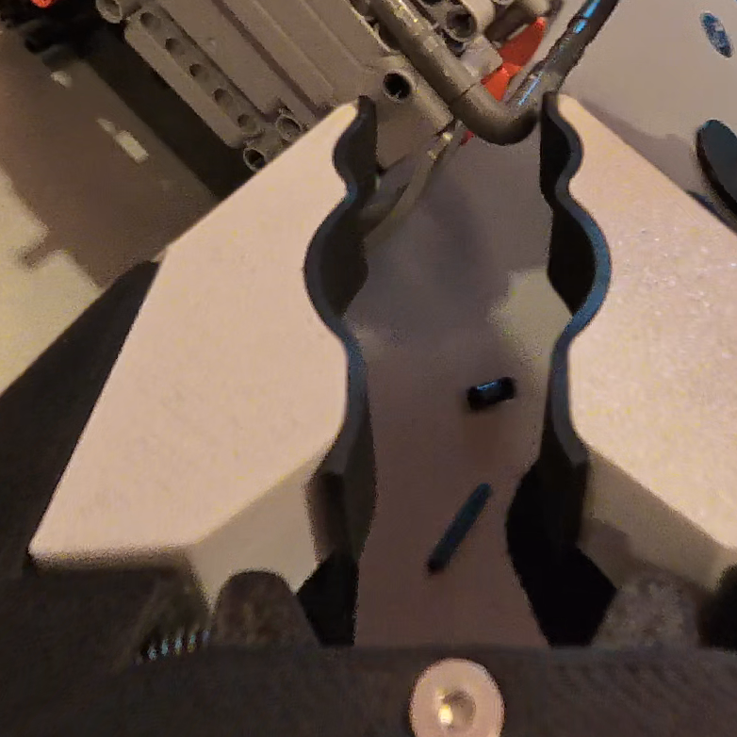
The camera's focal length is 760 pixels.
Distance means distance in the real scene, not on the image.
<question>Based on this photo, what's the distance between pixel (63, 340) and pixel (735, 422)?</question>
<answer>70 mm.</answer>
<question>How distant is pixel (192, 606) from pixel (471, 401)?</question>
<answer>189 mm.</answer>
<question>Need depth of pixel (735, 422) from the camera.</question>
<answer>72 mm.</answer>
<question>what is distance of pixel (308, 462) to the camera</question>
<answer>75 mm.</answer>
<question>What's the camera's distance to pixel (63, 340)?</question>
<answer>89 mm.</answer>
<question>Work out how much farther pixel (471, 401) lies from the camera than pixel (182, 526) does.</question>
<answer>182 mm.</answer>
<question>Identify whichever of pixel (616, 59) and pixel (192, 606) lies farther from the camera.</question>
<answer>Pixel (616, 59).</answer>
